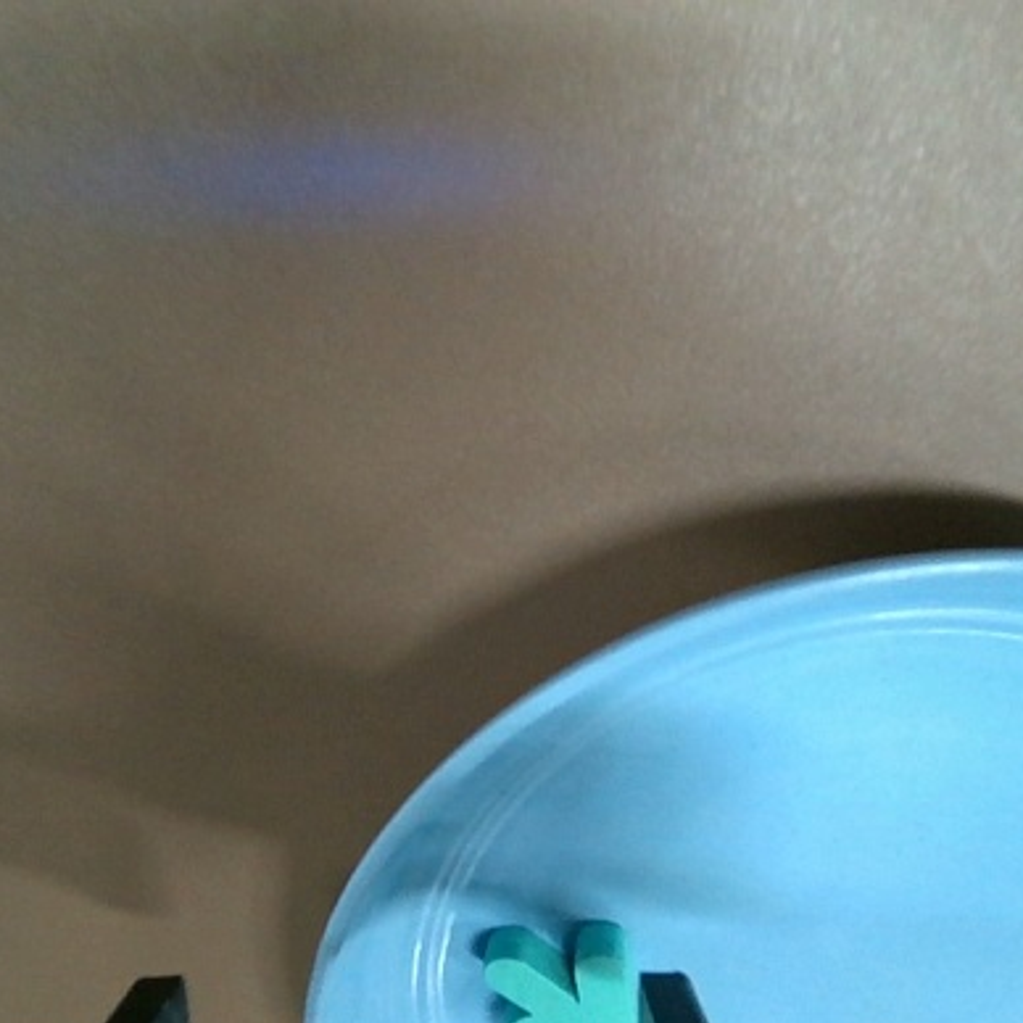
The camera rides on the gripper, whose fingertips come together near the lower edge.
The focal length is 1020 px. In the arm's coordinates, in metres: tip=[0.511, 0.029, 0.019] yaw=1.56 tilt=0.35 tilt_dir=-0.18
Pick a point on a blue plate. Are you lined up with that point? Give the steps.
Blue plate: pixel (950, 871)
Spot straight below the gripper: (424, 936)
Error right in the image ≈ 0.089 m
Error up in the image ≈ 0.014 m
Image right, in the arm's axes = (cos(yaw), sin(yaw)) = (cos(1.56), sin(1.56)) = (0.011, 1.000)
Image up, in the arm's axes = (-sin(yaw), cos(yaw)) = (-1.000, 0.011)
Move = error right * image right + error up * image up = 0.089 * (0.011, 1.000) + 0.014 * (-1.000, 0.011) = (-0.013, 0.089) m
New position = tip + move = (0.511, 0.029) + (-0.013, 0.089) = (0.498, 0.118) m
Length of the move = sqrt((-0.013)^2 + 0.089^2) = 0.090 m
Lined up (within 0.02 m)? 0.090 >= 0.02, so no
